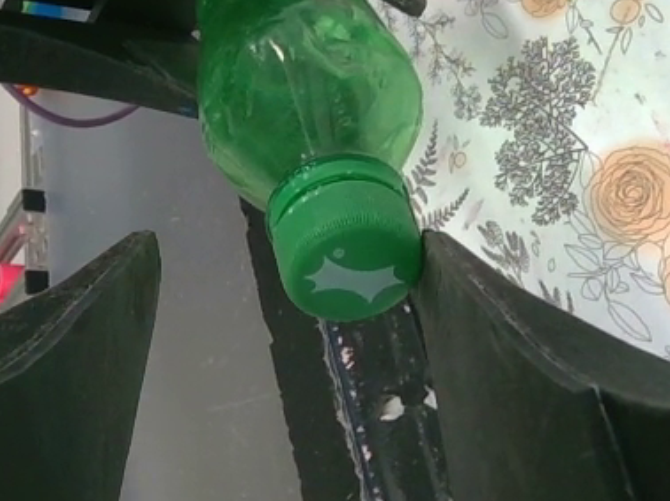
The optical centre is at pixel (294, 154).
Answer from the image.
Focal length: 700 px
from the fingertips to the bottle, what's the x, y, z offset in m? axes are x forward, y left, z up.
(0.015, -0.006, 0.029)
